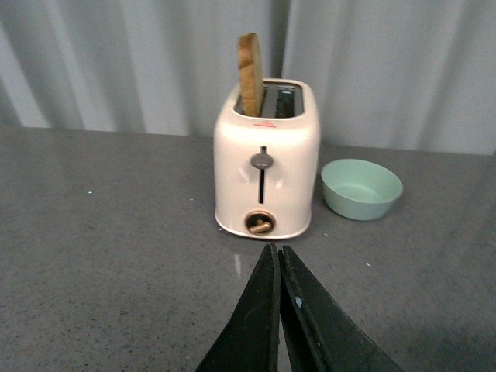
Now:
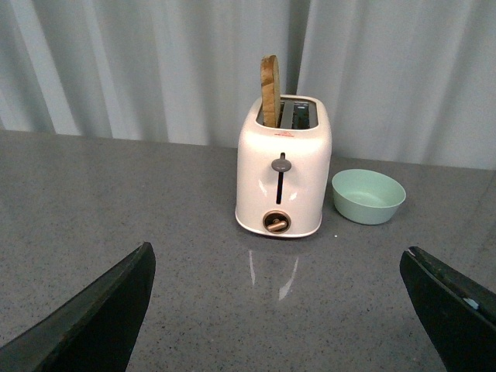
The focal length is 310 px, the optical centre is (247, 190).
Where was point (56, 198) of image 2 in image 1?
[17, 199]
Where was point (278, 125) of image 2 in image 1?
[260, 113]
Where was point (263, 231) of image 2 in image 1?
[246, 233]
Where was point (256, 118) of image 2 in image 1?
[234, 107]
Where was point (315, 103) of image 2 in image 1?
[301, 87]
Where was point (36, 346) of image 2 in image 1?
on the gripper
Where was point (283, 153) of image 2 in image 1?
[264, 147]
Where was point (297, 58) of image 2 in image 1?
[281, 37]
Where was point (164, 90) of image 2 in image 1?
[137, 76]
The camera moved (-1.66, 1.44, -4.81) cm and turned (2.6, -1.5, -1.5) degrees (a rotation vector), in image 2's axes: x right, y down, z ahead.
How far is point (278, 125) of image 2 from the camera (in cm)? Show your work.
Same point in image 1: (260, 113)
Lens distortion: small
Without the rotation = (260, 113) rotated by (-2.6, 1.5, 1.5) degrees = (270, 128)
Parallax in x = 270 - 278 = -8 px, too small to triangulate
Depth by eye ≈ 45.2 cm
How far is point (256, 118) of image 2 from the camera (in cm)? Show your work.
Same point in image 1: (234, 107)
Lens distortion: small
Without the rotation = (234, 107) rotated by (-2.6, 1.5, 1.5) degrees = (244, 122)
Parallax in x = 244 - 256 = -12 px
Pixels from centre = 244 - 247 = -3 px
Depth = (focal length · move right - pixels from centre · move ahead) / parallax = (310 · (-1.66) - (-3) · (-4.81)) / (-12) = (-514.6 - 14.43) / (-12) = -529.03 / (-12) = 44.1 cm
